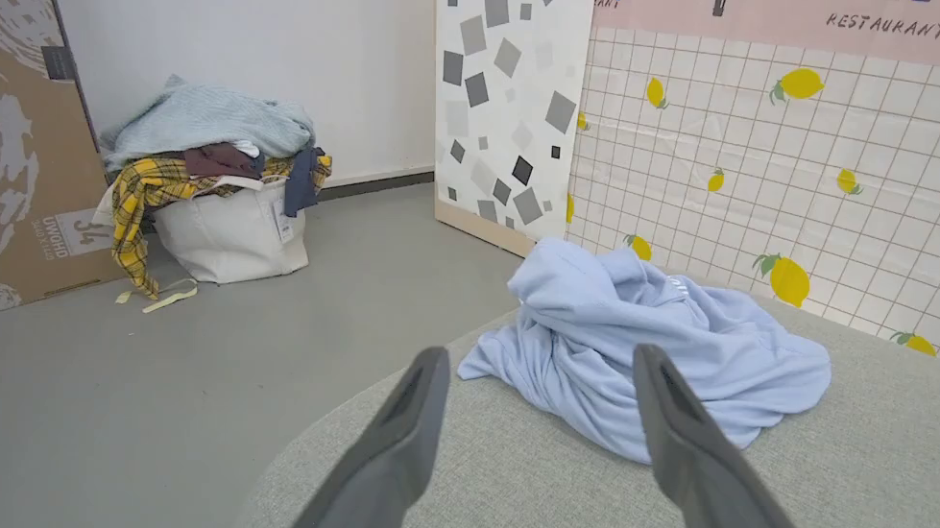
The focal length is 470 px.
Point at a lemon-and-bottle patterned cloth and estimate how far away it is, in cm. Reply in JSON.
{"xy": [155, 182], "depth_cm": 96.0}
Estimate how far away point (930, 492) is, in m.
0.274
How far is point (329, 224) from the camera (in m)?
1.604
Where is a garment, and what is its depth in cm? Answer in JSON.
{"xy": [198, 115], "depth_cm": 101.1}
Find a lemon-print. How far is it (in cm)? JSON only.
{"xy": [790, 280], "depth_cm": 95.7}
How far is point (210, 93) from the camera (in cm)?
103.5
